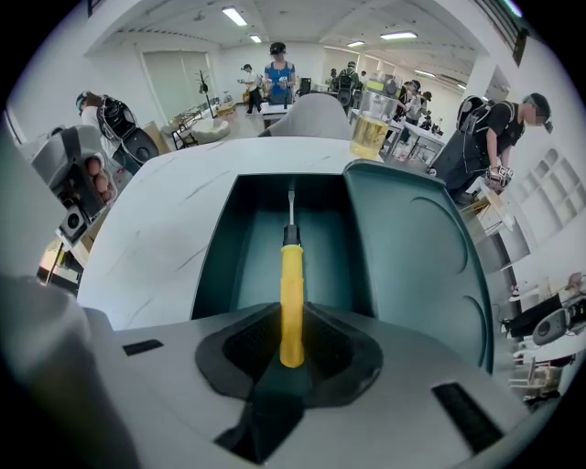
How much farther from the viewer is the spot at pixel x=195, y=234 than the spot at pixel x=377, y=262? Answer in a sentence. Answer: The depth of the spot at pixel x=195, y=234 exceeds that of the spot at pixel x=377, y=262 by 85 mm.
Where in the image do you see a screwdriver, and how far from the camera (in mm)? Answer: x=291, y=290, 100 mm
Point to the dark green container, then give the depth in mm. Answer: x=211, y=266, 105 mm
